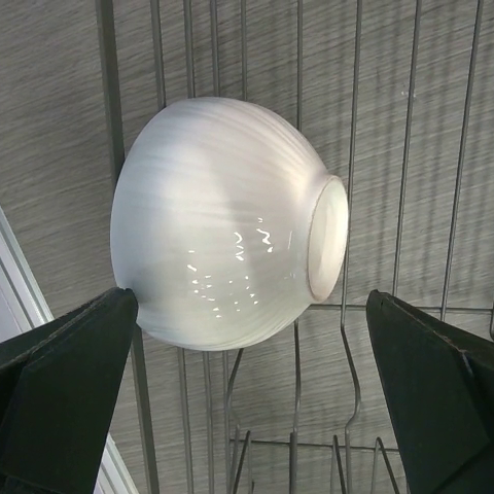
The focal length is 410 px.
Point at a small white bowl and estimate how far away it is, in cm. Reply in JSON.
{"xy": [230, 226], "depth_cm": 13.7}
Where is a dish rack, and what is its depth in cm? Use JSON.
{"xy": [471, 30], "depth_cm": 22.4}
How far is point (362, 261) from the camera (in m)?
0.27
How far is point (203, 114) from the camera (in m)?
0.15
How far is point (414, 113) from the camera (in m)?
0.24
